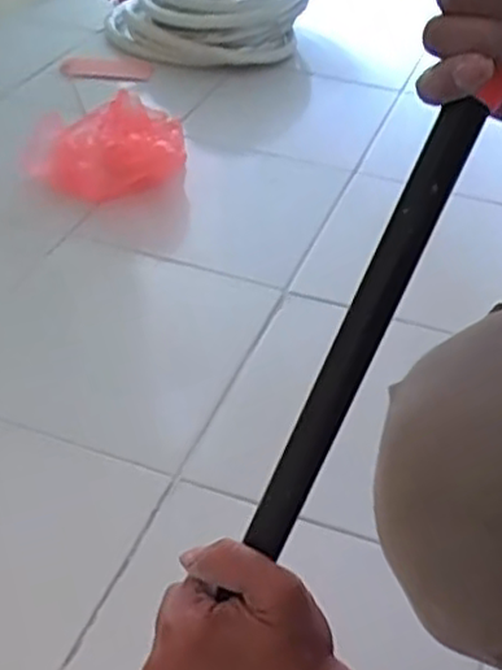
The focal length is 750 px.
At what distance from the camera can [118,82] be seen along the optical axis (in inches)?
51.07

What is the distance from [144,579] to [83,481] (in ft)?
0.445

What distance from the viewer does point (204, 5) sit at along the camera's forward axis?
1.271 metres

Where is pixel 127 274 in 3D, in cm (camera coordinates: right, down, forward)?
(-15.0, -7.3, 93.1)

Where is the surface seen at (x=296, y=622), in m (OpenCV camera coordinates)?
(0.022, 0.142, 0.361)

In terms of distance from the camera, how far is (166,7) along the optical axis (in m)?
1.280

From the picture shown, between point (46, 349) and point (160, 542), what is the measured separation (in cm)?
29.2

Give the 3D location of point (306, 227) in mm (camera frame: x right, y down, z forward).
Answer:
(108, -203, 1439)

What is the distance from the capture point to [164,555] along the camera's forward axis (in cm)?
63.7

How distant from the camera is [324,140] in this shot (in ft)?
4.727

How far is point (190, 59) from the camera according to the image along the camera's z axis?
1.307 m

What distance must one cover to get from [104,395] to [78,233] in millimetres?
253

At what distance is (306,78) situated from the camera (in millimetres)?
1370

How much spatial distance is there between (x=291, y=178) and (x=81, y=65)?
404 millimetres

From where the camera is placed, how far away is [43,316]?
867mm

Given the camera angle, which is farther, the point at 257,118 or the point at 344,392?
the point at 257,118

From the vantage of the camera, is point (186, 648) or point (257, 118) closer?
point (186, 648)

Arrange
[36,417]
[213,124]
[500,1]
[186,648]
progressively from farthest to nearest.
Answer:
[213,124]
[36,417]
[186,648]
[500,1]

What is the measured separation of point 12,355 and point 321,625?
21.80 inches

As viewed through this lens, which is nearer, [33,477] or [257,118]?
[33,477]

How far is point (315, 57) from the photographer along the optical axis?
1420 mm

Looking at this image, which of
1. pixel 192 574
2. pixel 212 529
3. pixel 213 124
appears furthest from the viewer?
pixel 213 124

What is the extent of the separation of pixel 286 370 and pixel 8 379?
0.968ft
